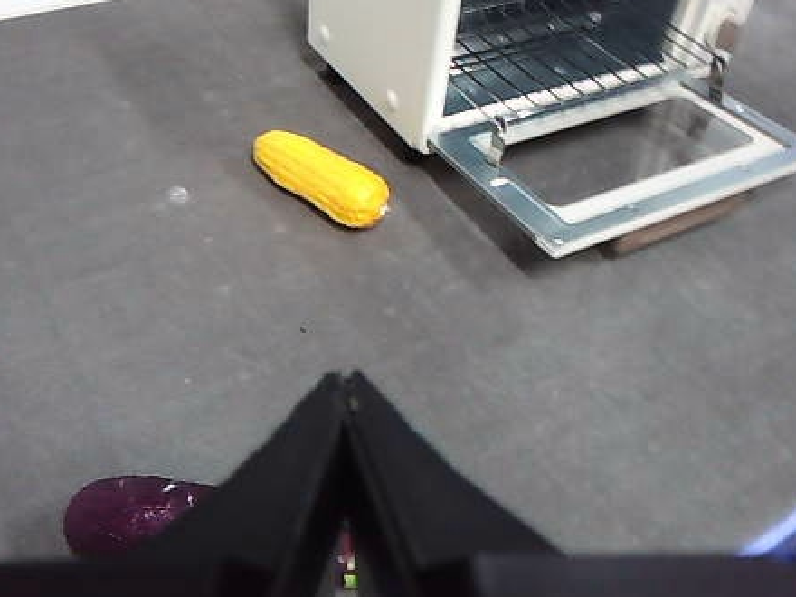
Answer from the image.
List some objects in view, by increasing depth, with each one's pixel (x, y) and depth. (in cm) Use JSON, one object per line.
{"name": "purple eggplant", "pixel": [111, 516], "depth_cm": 40.0}
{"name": "yellow corn cob", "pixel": [350, 192], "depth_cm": 60.9}

